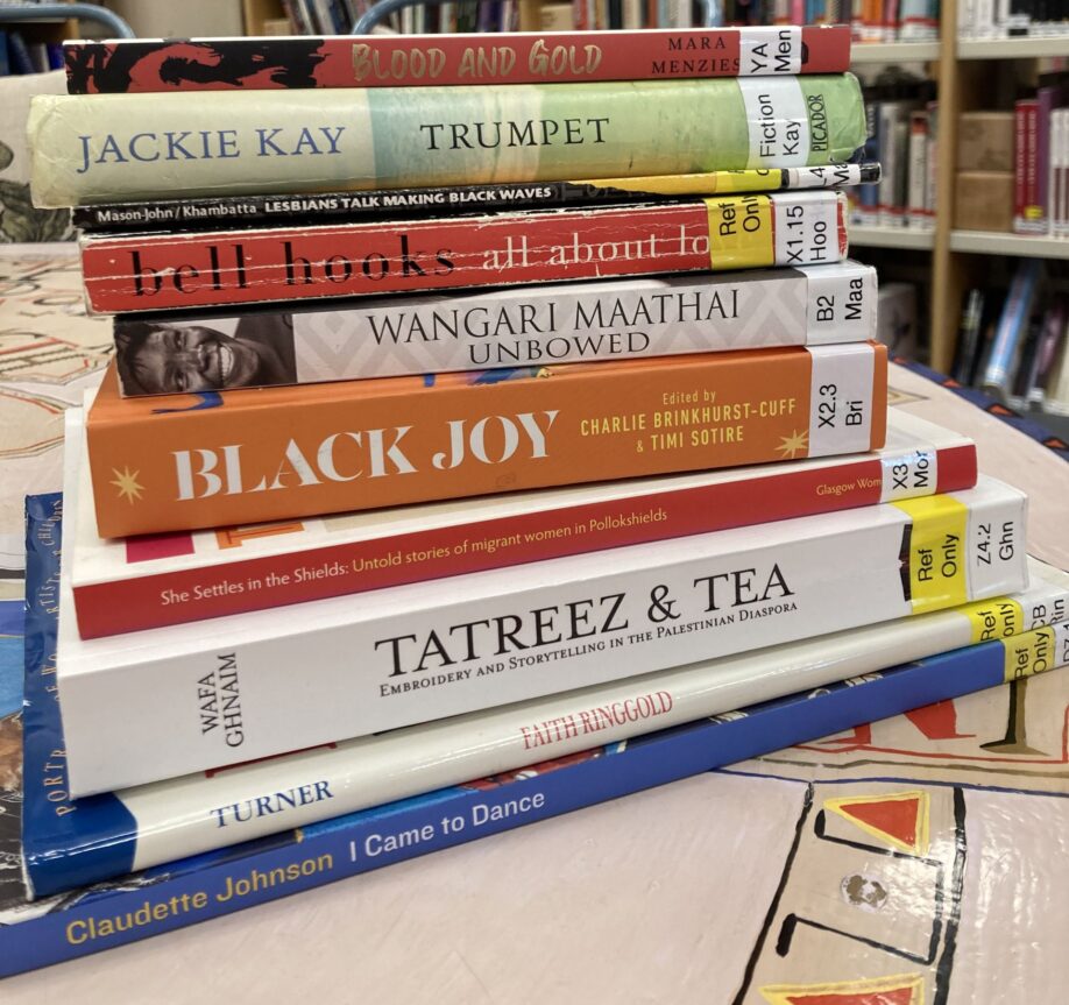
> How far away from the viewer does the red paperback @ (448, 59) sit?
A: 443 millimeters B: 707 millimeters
A
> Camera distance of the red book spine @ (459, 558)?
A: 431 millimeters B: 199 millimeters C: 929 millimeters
A
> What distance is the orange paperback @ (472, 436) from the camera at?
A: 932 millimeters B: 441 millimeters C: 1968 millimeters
B
